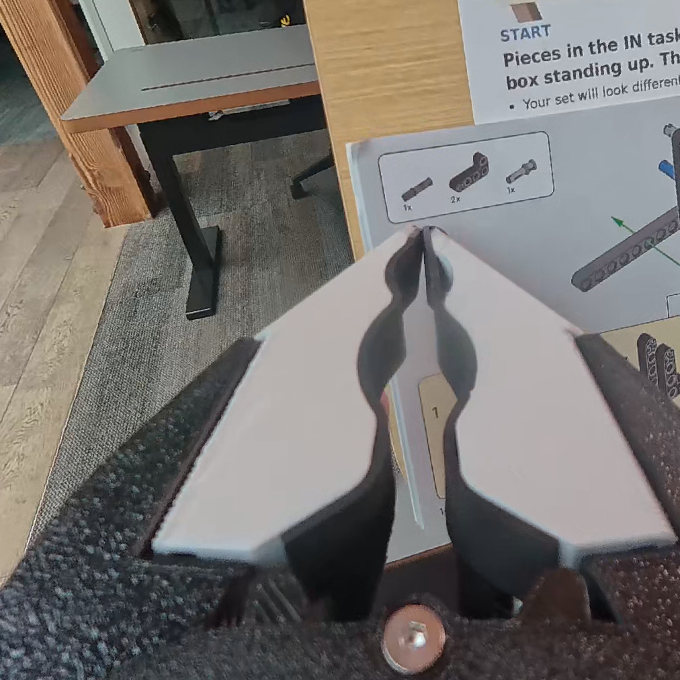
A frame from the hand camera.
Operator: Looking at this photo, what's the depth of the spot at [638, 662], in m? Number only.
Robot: 0.049
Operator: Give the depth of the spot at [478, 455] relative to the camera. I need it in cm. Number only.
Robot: 7.3
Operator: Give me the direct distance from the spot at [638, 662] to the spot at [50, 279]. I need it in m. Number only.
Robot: 2.333
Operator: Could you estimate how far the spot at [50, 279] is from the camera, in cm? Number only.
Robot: 213.7
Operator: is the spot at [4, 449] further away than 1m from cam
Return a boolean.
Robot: true
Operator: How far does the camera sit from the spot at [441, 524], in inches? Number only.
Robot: 7.1
